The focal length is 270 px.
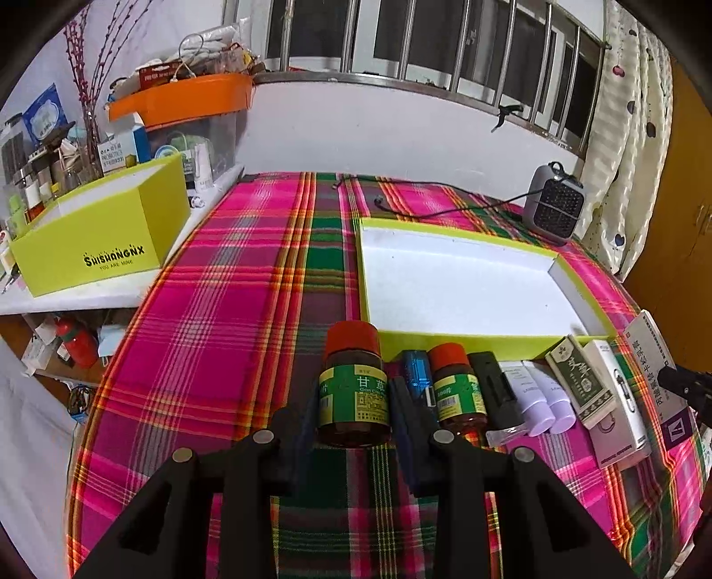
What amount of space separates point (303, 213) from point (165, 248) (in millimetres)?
187

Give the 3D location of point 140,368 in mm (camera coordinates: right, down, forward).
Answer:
(-166, 43, 163)

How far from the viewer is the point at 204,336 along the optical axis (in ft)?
0.636

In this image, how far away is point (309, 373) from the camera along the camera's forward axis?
18.4 centimetres

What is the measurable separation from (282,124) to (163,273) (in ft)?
1.651

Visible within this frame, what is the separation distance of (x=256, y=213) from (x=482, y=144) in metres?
0.649

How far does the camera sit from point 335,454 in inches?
5.75

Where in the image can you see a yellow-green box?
(103,235)

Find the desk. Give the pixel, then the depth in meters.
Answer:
(213, 338), 0.194 meters

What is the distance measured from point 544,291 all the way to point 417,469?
1.029 ft

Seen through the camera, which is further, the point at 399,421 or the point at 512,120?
the point at 512,120

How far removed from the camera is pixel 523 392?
16.4 cm

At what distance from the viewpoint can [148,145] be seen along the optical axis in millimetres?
332

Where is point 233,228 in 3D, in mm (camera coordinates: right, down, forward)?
(-151, -106, 310)

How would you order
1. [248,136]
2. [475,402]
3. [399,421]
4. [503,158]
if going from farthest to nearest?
[503,158] > [248,136] > [475,402] > [399,421]

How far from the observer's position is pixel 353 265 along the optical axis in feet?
0.898

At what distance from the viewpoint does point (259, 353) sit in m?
0.190

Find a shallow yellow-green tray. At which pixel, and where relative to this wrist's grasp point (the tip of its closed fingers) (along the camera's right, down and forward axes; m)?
(467, 343), offset (0.080, -0.014, 0.050)

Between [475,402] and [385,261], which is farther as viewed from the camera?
[385,261]

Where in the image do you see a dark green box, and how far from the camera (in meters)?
[581,382], 0.152 meters

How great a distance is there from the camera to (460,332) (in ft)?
0.725
